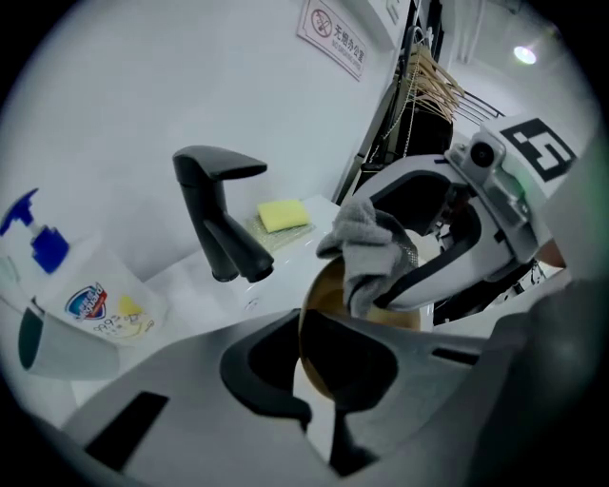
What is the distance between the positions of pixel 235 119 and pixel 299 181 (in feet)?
0.690

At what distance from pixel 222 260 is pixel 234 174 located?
0.144 meters

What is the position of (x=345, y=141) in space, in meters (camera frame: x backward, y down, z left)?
(-0.392, -0.321, -0.136)

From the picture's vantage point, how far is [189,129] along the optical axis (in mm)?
127

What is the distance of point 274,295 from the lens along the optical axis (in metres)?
0.211

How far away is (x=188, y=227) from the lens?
19.9cm

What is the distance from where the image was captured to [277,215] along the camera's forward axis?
0.863 feet

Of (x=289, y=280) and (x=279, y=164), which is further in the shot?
(x=279, y=164)

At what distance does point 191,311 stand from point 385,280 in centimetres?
22.7

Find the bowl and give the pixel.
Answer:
(325, 297)

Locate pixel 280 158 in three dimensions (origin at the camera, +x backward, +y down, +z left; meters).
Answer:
(-0.268, -0.171, 0.047)

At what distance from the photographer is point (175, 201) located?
0.163 meters

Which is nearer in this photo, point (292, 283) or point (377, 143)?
point (292, 283)

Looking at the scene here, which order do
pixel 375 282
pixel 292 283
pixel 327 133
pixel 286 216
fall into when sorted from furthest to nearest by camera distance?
pixel 327 133, pixel 286 216, pixel 292 283, pixel 375 282

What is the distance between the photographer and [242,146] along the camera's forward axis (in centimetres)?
19.7

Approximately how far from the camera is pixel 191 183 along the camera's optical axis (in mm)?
95

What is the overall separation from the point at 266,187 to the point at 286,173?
60 millimetres

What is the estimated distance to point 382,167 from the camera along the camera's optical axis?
0.442 meters
